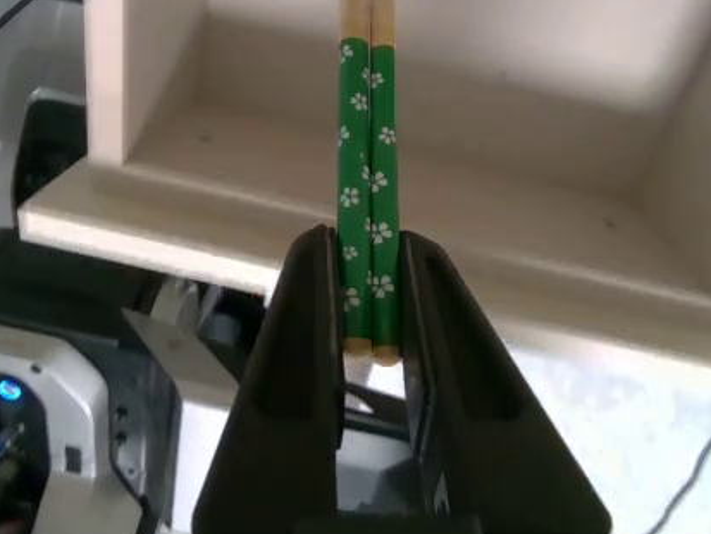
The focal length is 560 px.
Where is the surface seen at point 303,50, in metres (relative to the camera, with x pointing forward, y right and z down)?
(0.389, -0.037, -0.151)

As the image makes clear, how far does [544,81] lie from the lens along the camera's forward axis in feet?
1.301

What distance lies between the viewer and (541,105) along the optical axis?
40.4cm

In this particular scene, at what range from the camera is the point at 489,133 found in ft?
1.354

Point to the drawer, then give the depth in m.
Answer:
(637, 307), 0.308 m

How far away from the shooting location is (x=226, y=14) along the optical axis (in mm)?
376

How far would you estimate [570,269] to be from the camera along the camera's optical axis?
12.37 inches

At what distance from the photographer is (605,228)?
365 mm

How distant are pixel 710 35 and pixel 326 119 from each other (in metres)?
0.253

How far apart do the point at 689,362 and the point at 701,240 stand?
84 millimetres

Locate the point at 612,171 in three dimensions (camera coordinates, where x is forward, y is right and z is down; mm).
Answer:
(417, 186, -69)

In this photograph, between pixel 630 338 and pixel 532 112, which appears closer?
pixel 630 338

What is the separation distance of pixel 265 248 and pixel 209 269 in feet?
0.098

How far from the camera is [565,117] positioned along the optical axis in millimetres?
406

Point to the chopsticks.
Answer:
(369,90)

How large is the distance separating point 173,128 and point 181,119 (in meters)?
0.015

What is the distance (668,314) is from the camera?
30.7 cm
